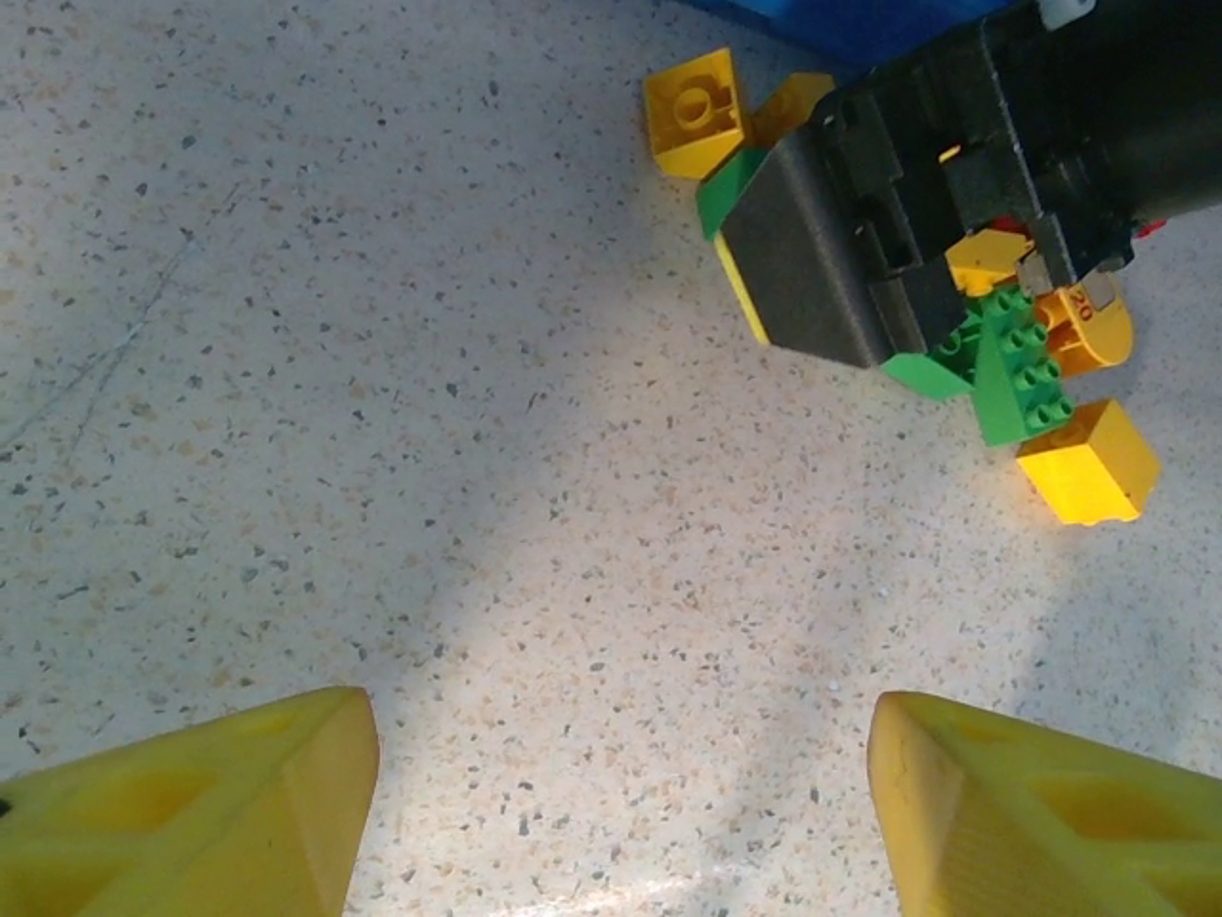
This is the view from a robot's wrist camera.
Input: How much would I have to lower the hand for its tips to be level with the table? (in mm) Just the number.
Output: 122
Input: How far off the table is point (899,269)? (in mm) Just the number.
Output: 93
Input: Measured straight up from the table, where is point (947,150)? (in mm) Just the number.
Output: 105
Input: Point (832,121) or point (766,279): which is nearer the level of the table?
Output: point (766,279)
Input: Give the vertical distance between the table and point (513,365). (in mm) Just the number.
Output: 0
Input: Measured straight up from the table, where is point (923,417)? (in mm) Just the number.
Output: 0
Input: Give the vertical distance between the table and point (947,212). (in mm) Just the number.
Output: 102
